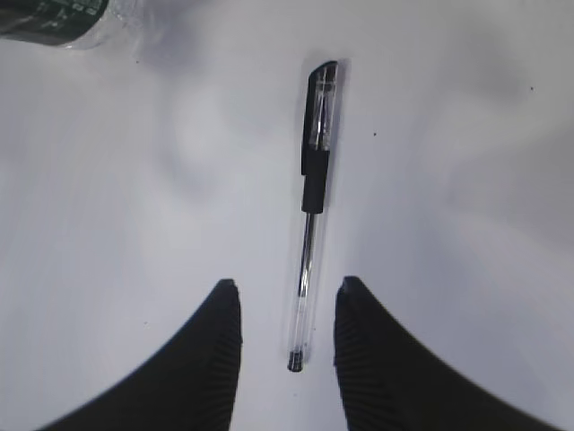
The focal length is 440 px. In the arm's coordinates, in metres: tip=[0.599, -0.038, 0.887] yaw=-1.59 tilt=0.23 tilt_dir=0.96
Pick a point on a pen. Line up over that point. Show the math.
Pen: pixel (314, 180)
Spot straight below the gripper: (316, 198)
Error right in the picture ≈ -0.001 m
Error up in the picture ≈ 0.009 m
Picture right, in the arm's axes = (cos(yaw), sin(yaw)) = (cos(-1.59), sin(-1.59)) = (-0.019, -1.000)
Picture up, in the arm's axes = (-sin(yaw), cos(yaw)) = (1.000, -0.019)
Move = error right × picture right + error up × picture up = -0.001 × (-0.019, -1.000) + 0.009 × (1.000, -0.019) = (0.009, 0.001) m
Goal = tip + move = (0.599, -0.038) + (0.009, 0.001) = (0.608, -0.037) m
Length of the move = √(0.009² + 0.001²) = 0.009 m
Already lined up (within 0.02 m)? 0.009 < 0.02, so yes
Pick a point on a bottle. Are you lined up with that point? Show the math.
Bottle: pixel (54, 18)
Spot straight below the gripper: (316, 198)
Error right in the picture ≈ -0.099 m
Error up in the picture ≈ 0.075 m
Picture right, in the arm's axes = (cos(yaw), sin(yaw)) = (cos(-1.59), sin(-1.59)) = (-0.019, -1.000)
Picture up, in the arm's axes = (-sin(yaw), cos(yaw)) = (1.000, -0.019)
Move = error right × picture right + error up × picture up = -0.099 × (-0.019, -1.000) + 0.075 × (1.000, -0.019) = (0.077, 0.098) m
Goal = tip + move = (0.599, -0.038) + (0.077, 0.098) = (0.676, 0.060) m
Length of the move = √(0.077² + 0.098²) = 0.125 m
Lined up (within 0.02 m)? 0.125 ≥ 0.02, so no
